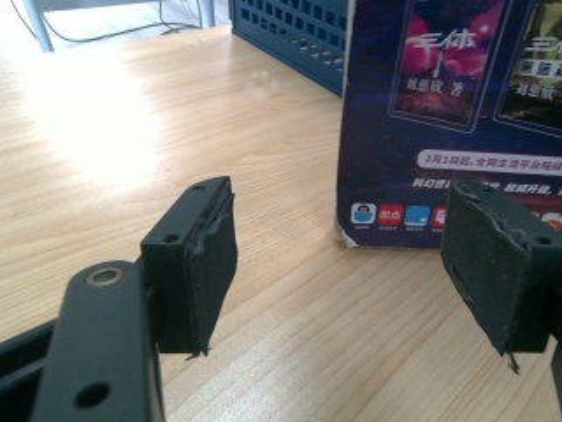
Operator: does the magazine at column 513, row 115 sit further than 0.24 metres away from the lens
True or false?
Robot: False.
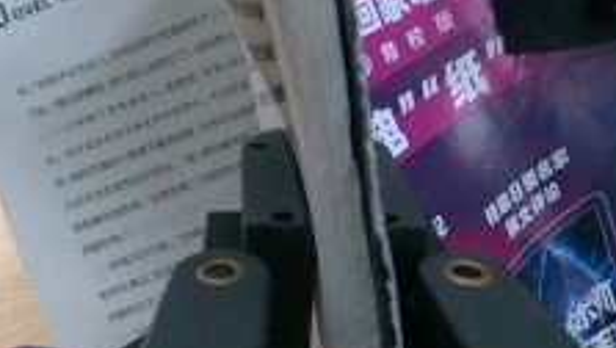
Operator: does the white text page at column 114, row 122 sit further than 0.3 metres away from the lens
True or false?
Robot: False.
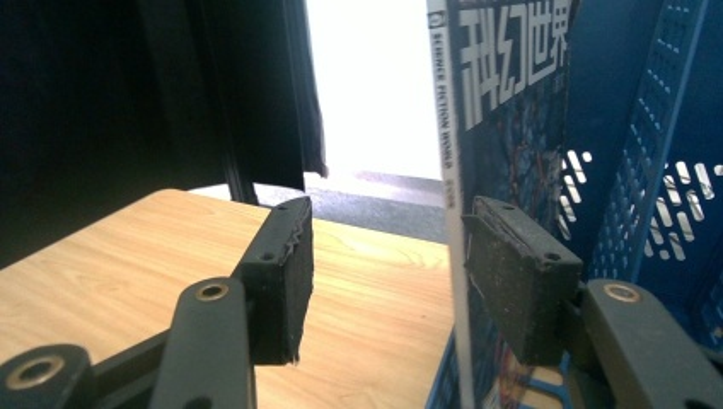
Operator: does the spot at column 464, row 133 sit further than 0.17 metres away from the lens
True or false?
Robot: False.
